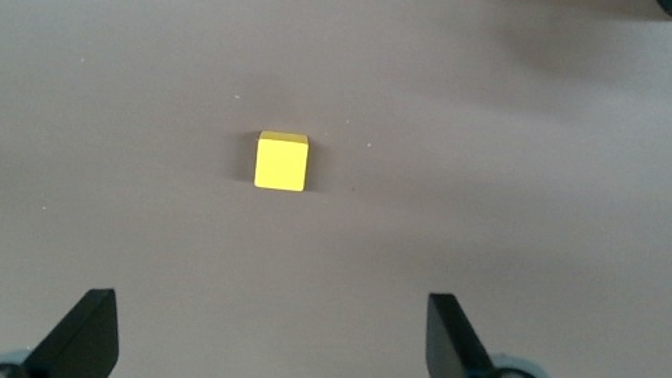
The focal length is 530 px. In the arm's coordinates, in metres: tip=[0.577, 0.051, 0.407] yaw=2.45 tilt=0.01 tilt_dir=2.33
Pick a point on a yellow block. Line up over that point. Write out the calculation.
Yellow block: at (283, 152)
Spot straight below the gripper: (293, 124)
Gap right in the image ~ -0.010 m
Gap up in the image ~ -0.021 m
Image right, in the arm's axes = (cos(yaw), sin(yaw)) = (cos(2.45), sin(2.45)) = (-0.770, 0.638)
Image up, in the arm's axes = (-sin(yaw), cos(yaw)) = (-0.638, -0.770)
Move = gap right * image right + gap up * image up = -0.010 * (-0.770, 0.638) + (-0.021) * (-0.638, -0.770) = (0.021, 0.010) m
New position = tip + move = (0.577, 0.051) + (0.021, 0.010) = (0.598, 0.061) m
Distance to move = sqrt(0.021**2 + 0.010**2) = 0.023 m
Lined up already (within 0.02 m)? 0.023 >= 0.02, so no
